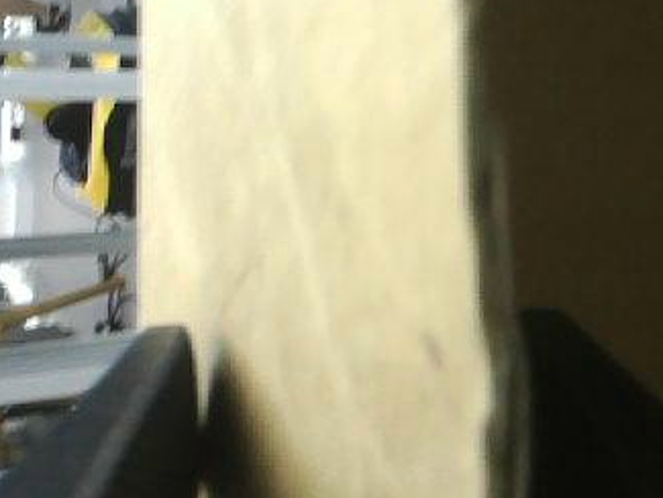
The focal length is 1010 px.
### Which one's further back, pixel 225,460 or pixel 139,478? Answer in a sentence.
The farther one is pixel 225,460.

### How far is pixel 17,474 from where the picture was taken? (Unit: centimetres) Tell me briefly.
Looks like 8.8 cm.

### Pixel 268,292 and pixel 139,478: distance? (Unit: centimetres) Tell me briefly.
2.3 cm or so.

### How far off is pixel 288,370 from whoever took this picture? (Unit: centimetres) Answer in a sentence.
The depth is 10.3 cm.

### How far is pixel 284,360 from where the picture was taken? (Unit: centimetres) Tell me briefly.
Around 10.3 cm.

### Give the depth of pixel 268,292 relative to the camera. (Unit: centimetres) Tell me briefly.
Roughly 10.7 cm from the viewpoint.

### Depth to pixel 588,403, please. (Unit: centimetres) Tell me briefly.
Somewhere near 9.5 cm.

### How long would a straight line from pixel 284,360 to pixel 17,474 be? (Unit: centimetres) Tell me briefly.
Somewhere around 2.8 cm.

